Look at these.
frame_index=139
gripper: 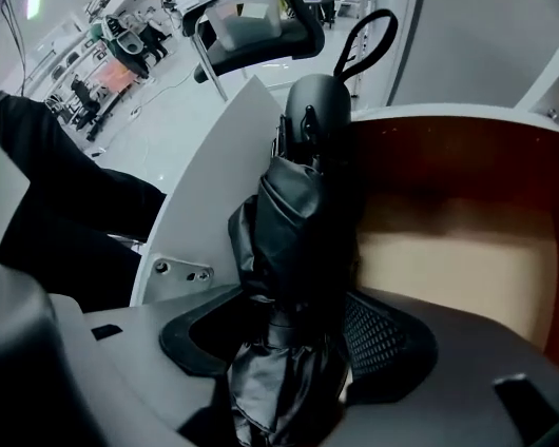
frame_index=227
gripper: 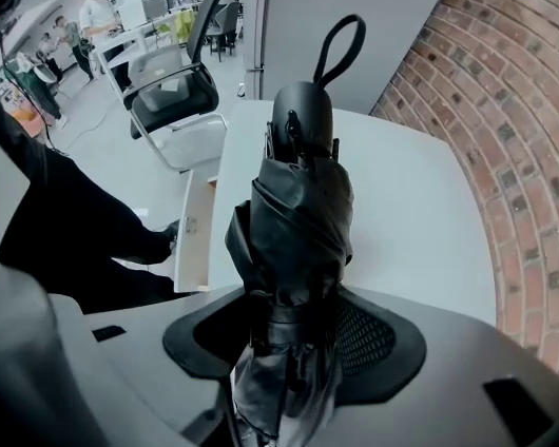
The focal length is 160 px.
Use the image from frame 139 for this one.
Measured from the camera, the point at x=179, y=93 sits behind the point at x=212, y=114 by 22.3 cm.
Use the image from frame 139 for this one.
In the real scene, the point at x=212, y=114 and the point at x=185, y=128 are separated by 25.3 cm, point to point.
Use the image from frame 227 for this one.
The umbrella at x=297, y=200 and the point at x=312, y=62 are 60.4 cm apart.
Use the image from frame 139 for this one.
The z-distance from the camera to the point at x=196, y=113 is 104.9 cm.
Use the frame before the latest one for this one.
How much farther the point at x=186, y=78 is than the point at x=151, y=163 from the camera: 26.8 cm.
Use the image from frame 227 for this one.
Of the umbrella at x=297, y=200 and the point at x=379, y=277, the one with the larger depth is the point at x=379, y=277.
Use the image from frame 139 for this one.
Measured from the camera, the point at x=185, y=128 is 103.2 cm away.
